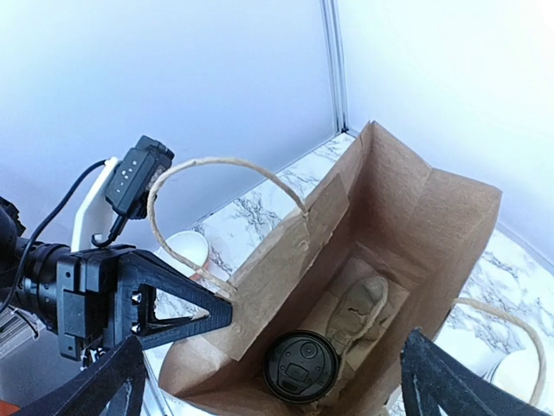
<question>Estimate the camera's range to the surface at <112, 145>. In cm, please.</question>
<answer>I'd say 52.8 centimetres.</answer>
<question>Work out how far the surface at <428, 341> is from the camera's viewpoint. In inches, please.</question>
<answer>3.2 inches, roughly.</answer>
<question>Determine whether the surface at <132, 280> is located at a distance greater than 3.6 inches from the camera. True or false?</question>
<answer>True</answer>
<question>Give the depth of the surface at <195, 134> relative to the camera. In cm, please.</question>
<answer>Maybe 62.6 centimetres.</answer>
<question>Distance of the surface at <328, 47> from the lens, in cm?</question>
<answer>Somewhere near 67.8 centimetres.</answer>
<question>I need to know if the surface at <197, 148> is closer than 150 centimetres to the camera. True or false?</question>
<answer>True</answer>
